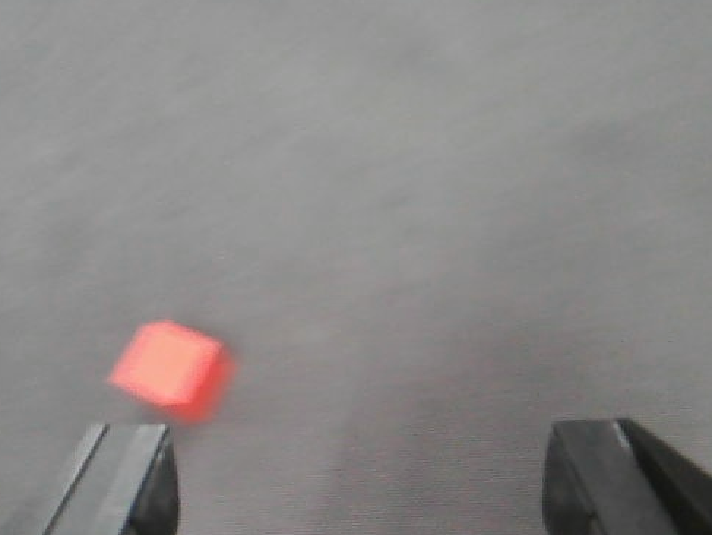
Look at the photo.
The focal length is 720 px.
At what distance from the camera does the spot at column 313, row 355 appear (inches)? 15.0
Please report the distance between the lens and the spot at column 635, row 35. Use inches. 18.1
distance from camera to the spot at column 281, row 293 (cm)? 40.1
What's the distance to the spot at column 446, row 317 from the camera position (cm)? 38.4
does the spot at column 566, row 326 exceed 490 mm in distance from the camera no
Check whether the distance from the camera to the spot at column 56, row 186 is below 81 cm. yes
